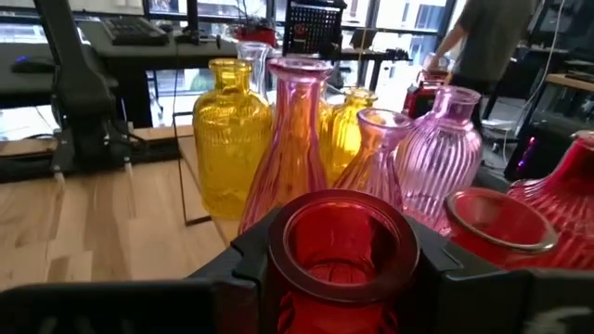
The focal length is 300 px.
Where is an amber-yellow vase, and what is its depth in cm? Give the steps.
Position in the image: (232, 110)
Endpoints: (232, 58), (232, 218)
Size in the image = 218 - 58 = 160 px
Actual size ≈ 13.3 cm
Depth = focal length · actual size / size in the image = 300 · 13.3 / 160 = 24.9 cm
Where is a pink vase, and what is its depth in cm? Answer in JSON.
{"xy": [438, 157], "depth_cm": 21.7}
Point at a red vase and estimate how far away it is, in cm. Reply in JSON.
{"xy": [560, 195], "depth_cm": 15.7}
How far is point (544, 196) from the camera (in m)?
0.161
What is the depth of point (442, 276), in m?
0.061
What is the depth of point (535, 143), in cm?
229.4
